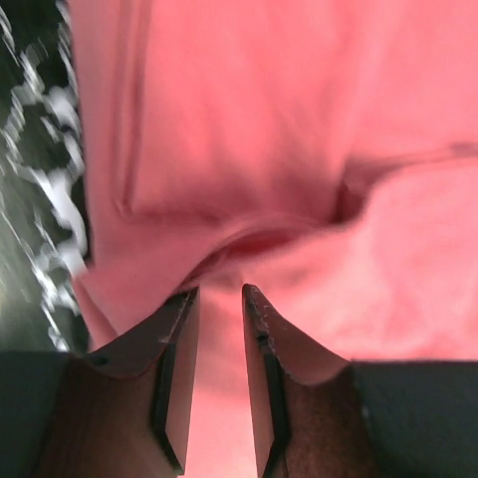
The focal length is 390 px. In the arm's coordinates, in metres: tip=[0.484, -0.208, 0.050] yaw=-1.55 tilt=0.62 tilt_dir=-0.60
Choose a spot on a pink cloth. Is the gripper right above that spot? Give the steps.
Pink cloth: pixel (298, 148)
Spot straight below the gripper: (211, 282)
Error right in the picture ≈ 0.040 m
Error up in the picture ≈ 0.050 m
Picture right, in the arm's axes = (cos(yaw), sin(yaw)) = (cos(-1.55), sin(-1.55)) = (0.021, -1.000)
Picture up, in the arm's axes = (-sin(yaw), cos(yaw)) = (1.000, 0.021)
Move = error right × picture right + error up × picture up = 0.040 × (0.021, -1.000) + 0.050 × (1.000, 0.021) = (0.051, -0.039) m
Goal = tip + move = (0.484, -0.208) + (0.051, -0.039) = (0.535, -0.247) m
Length of the move = √(0.051² + (-0.039)²) = 0.064 m
Lined up (within 0.02 m)? 0.064 ≥ 0.02, so no
